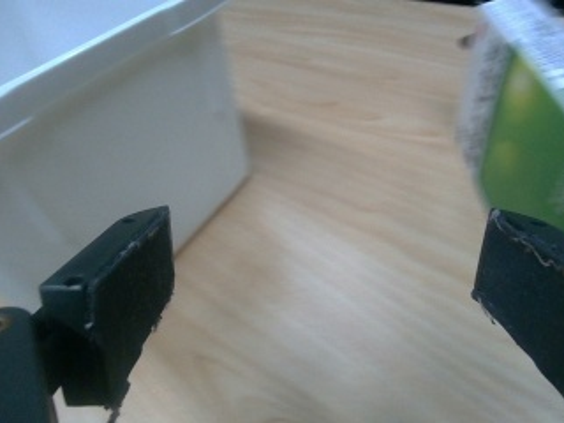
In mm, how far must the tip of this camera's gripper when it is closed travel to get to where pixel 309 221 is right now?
126

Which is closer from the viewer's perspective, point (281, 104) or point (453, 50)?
point (281, 104)

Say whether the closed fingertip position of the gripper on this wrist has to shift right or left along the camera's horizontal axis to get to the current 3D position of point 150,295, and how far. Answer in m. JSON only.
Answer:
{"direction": "left", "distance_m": 0.038}

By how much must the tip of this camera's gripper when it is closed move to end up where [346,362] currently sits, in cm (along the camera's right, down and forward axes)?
(1.9, 6.3, 6.3)

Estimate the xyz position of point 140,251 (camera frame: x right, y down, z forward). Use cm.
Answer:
(-2.9, 0.8, 7.8)

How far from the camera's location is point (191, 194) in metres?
0.22

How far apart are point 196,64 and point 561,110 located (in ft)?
0.52

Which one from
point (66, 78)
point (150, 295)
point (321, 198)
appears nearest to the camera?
point (150, 295)

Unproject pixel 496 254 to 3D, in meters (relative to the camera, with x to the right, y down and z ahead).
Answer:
(0.049, 0.010, 0.086)

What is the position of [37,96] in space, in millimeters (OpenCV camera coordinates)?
(-83, -39, 131)

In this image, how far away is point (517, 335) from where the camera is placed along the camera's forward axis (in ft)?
0.27

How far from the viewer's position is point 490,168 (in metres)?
0.21

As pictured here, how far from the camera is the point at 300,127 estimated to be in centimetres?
31.0

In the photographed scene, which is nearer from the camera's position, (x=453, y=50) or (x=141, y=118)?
(x=141, y=118)

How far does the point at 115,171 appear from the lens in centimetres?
17.5

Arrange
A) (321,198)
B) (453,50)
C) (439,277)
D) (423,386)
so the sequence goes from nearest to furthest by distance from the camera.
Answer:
1. (423,386)
2. (439,277)
3. (321,198)
4. (453,50)

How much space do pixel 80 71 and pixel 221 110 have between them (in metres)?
0.09

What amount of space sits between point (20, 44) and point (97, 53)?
23.4 cm

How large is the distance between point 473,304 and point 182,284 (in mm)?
153

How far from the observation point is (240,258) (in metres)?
0.23

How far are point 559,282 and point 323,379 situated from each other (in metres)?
0.12

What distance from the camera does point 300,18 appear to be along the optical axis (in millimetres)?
479

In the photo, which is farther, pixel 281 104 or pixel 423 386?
pixel 281 104

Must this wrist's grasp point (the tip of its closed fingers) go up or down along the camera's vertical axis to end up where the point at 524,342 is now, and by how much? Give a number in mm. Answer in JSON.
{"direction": "down", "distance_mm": 21}

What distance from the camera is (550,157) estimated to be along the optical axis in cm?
14.8

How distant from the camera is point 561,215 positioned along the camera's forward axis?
0.14m

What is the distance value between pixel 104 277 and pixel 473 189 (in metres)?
0.23
